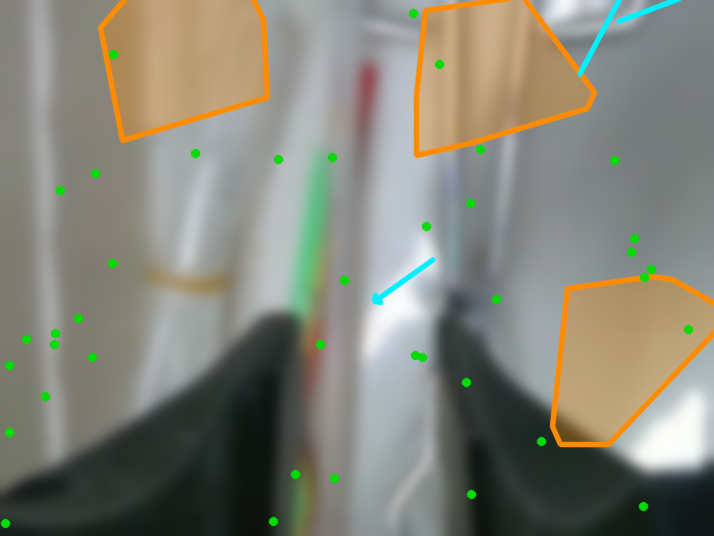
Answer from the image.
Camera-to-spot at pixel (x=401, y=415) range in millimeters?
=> The camera is 225 mm from the spot at pixel (x=401, y=415).
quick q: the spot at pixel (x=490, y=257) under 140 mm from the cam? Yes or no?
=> no
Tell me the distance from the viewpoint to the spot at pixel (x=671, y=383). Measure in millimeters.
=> 204 mm.
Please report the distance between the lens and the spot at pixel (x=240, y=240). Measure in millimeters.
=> Around 221 mm.
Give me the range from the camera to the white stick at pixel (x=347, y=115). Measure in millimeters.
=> It's about 208 mm away.
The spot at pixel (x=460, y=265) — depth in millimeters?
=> Depth: 211 mm.
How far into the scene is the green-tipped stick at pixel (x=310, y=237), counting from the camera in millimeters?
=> It's roughly 218 mm from the lens.
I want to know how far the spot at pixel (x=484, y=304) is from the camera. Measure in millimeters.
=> That's 209 mm.
